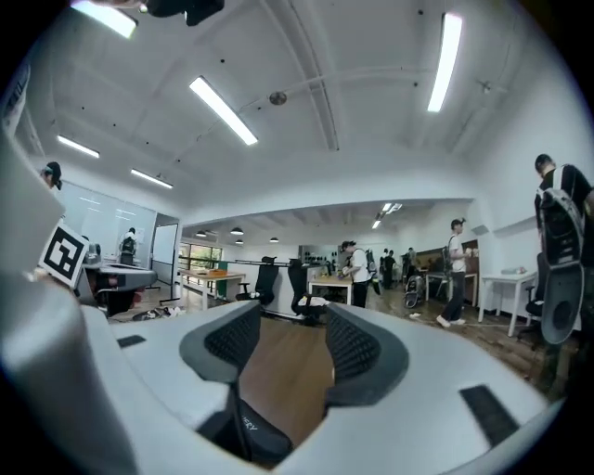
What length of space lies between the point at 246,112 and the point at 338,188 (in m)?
2.247

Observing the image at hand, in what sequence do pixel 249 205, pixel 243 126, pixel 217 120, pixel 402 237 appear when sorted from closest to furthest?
pixel 243 126
pixel 217 120
pixel 249 205
pixel 402 237

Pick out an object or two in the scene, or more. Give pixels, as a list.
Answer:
- case (252,436)

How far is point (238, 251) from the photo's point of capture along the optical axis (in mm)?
6021

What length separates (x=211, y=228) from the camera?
539.9 centimetres

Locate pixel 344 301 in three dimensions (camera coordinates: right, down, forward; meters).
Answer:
(1.365, 1.852, 3.463)

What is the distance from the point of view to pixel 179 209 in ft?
13.888

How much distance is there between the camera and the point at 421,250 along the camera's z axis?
147.27 inches

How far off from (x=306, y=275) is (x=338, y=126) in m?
2.794

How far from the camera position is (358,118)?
1929 mm

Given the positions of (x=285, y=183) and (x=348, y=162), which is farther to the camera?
(x=285, y=183)

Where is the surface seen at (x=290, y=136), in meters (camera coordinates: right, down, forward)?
(-0.078, -2.020, 2.583)

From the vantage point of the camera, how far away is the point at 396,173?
2147mm

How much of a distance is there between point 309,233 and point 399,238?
3361mm

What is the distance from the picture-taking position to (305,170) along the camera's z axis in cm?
286.7

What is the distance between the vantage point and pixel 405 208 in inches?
168.40

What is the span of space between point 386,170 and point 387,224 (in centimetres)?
292.0

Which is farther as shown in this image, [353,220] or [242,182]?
[353,220]
